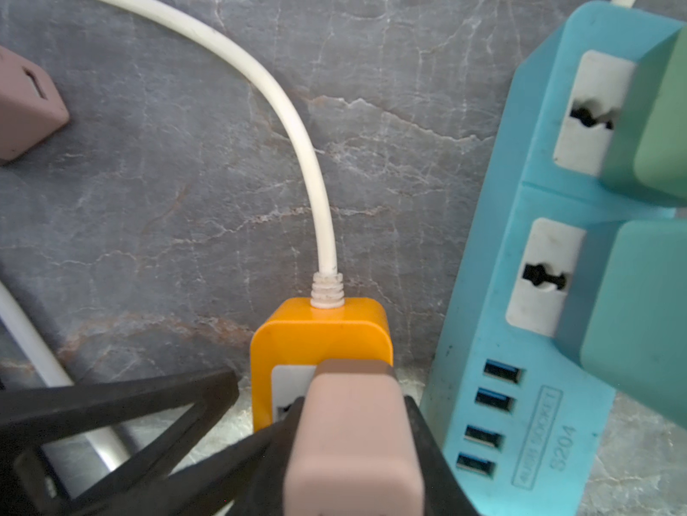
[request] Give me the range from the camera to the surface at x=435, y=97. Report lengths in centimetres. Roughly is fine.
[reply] about 12cm
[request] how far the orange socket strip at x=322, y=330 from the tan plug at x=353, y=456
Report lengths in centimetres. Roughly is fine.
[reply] about 5cm
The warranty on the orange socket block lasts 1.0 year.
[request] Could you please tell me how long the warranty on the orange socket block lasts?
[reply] The warranty on the orange socket block lasts 1.0 year.
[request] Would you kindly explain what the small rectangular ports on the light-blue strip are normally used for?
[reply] They are normally used for charging or powering devices through USB cables.
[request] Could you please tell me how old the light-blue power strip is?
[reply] I'm sorry, but I can't tell the strip's age from this photo.
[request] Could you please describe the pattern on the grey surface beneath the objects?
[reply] Marble-like veins and cracks
